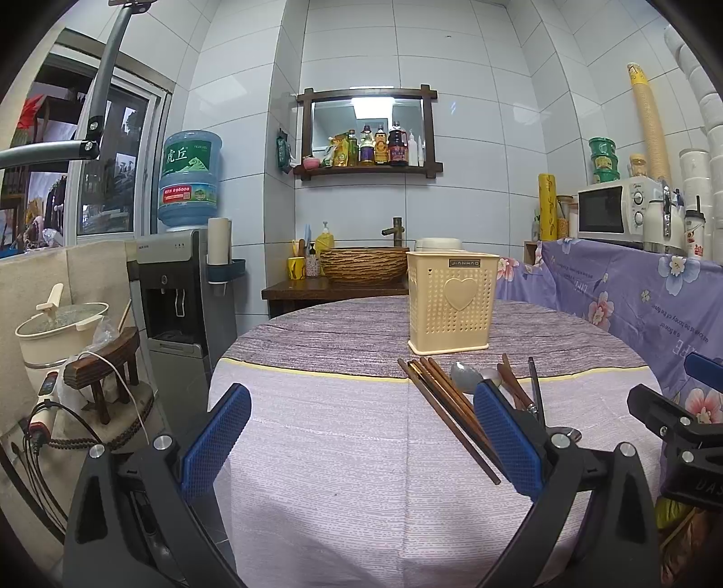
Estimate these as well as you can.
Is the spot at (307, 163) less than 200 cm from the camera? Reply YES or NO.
YES.
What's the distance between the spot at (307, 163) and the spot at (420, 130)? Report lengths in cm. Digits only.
64.9
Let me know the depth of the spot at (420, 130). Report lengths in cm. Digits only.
129.4
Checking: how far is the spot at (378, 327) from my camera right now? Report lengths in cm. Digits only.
56.1
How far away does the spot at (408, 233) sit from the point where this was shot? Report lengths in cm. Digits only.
142.0
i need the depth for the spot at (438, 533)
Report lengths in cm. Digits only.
13.0
